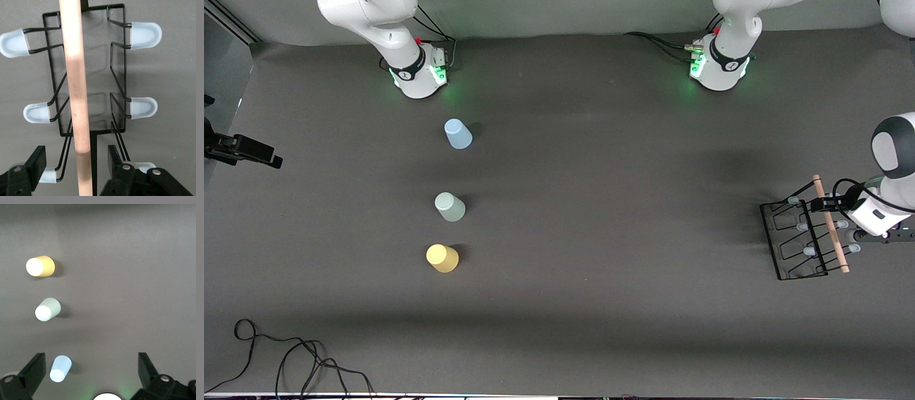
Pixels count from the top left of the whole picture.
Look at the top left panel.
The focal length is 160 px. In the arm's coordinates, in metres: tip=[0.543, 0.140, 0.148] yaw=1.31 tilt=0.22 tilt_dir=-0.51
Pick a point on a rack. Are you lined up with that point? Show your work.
Rack: at (116, 73)
Going straight down, the gripper lands at: (77, 159)
Offset right in the picture ≈ 0.057 m
Offset up in the picture ≈ 0.066 m
Picture right, in the arm's axes = (cos(yaw), sin(yaw)) = (cos(1.31), sin(1.31)) = (0.258, 0.966)
Picture up, in the arm's axes = (-sin(yaw), cos(yaw)) = (-0.966, 0.258)
Move = offset right × picture right + offset up × picture up = 0.057 × (0.258, 0.966) + 0.066 × (-0.966, 0.258) = (-0.049, 0.072) m
Target = tip + move = (0.543, 0.140) + (-0.049, 0.072) = (0.494, 0.212) m
Distance to move = √((-0.049)² + 0.072²) = 0.087 m
Lined up (within 0.02 m)? 0.087 ≥ 0.02, so no
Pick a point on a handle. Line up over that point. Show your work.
Handle: at (78, 102)
Going straight down, the gripper lands at: (77, 159)
Offset right in the picture ≈ 0.008 m
Offset up in the picture ≈ 0.070 m
Picture right, in the arm's axes = (cos(yaw), sin(yaw)) = (cos(1.31), sin(1.31)) = (0.258, 0.966)
Picture up, in the arm's axes = (-sin(yaw), cos(yaw)) = (-0.966, 0.258)
Move = offset right × picture right + offset up × picture up = 0.008 × (0.258, 0.966) + 0.070 × (-0.966, 0.258) = (-0.066, 0.026) m
Target = tip + move = (0.543, 0.140) + (-0.066, 0.026) = (0.477, 0.166) m
Distance to move = √((-0.066)² + 0.026²) = 0.071 m
Lined up already (within 0.02 m)? 0.071 ≥ 0.02, so no
